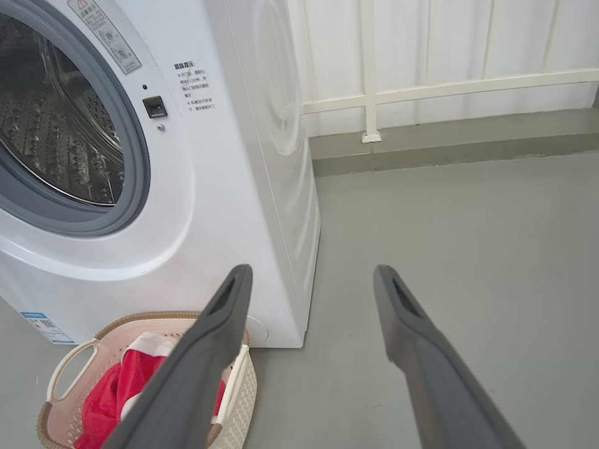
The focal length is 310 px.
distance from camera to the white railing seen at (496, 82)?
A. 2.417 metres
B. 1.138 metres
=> B
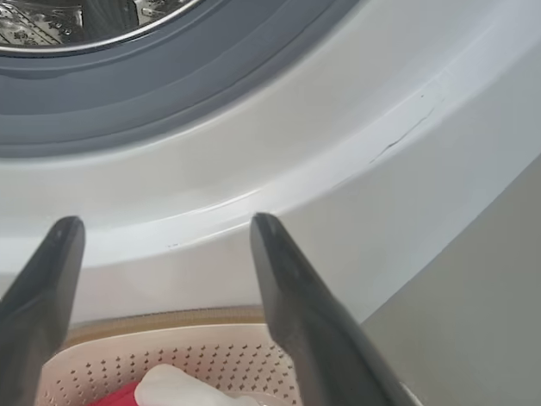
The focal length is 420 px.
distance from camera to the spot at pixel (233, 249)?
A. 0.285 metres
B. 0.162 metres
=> A
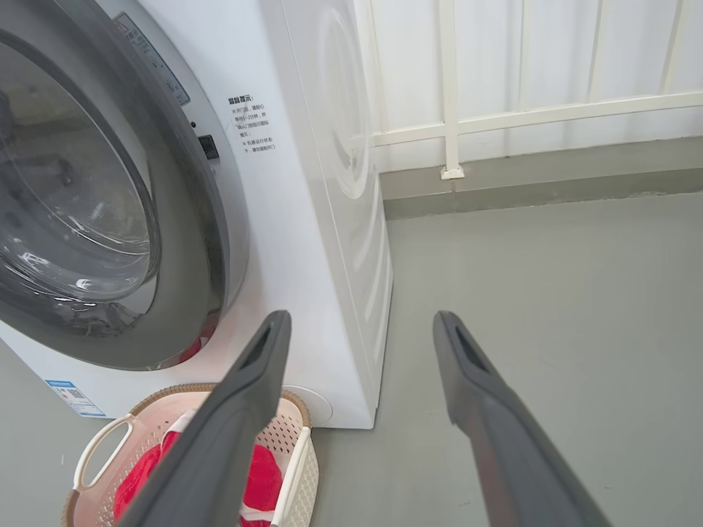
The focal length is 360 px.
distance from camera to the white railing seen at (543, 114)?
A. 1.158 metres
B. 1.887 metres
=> A
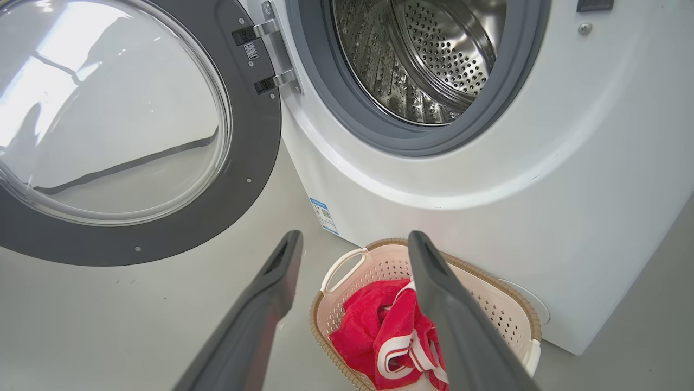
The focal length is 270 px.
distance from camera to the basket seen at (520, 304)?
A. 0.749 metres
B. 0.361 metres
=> B
